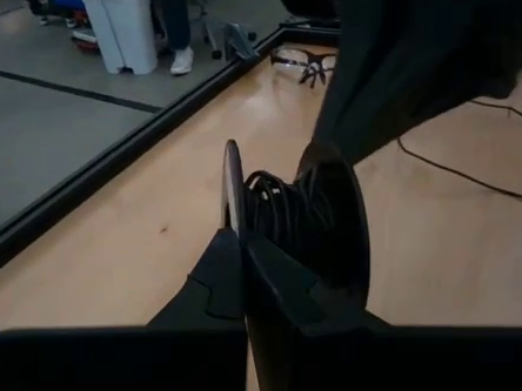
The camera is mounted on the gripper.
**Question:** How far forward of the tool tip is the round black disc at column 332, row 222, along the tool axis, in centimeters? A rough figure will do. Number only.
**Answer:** 2

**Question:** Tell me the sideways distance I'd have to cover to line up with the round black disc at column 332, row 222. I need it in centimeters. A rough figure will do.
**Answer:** 3 to the right

